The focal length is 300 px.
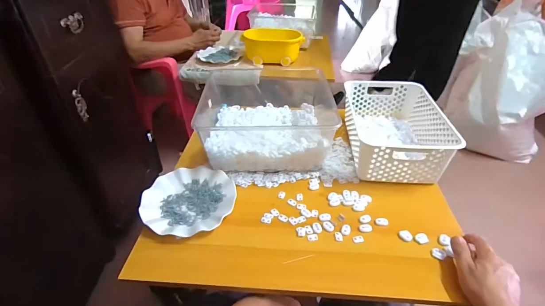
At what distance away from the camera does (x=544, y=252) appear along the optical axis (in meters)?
1.225

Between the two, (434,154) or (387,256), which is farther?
(434,154)

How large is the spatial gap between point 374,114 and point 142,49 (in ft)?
3.135

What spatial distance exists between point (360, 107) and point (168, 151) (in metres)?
1.044

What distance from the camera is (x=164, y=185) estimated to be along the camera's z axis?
2.127ft

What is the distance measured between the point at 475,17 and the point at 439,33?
1.092 m

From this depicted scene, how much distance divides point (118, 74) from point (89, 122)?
24.4 cm

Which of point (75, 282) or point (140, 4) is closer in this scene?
point (75, 282)

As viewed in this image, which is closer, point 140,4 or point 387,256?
point 387,256

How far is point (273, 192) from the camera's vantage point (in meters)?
0.647

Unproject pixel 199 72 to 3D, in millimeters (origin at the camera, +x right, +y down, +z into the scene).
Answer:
(-290, -318, 1194)

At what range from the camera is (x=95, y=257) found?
0.955 m

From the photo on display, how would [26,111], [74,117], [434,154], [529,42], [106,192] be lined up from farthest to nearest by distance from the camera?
[529,42], [106,192], [74,117], [26,111], [434,154]

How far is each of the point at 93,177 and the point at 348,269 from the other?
2.538 feet

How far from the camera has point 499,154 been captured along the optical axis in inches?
58.06

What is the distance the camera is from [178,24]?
1.453 meters

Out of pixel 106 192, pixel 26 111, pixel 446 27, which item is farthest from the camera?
pixel 446 27

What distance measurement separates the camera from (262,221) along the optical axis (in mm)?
581

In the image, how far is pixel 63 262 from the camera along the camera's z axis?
847 mm

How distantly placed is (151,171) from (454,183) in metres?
1.484

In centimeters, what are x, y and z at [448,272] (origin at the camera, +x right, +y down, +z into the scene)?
(28.6, 19.5, 49.0)

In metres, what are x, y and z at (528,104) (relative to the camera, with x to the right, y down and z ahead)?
(1.129, -0.214, 1.328)

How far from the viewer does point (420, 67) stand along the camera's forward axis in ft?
4.350
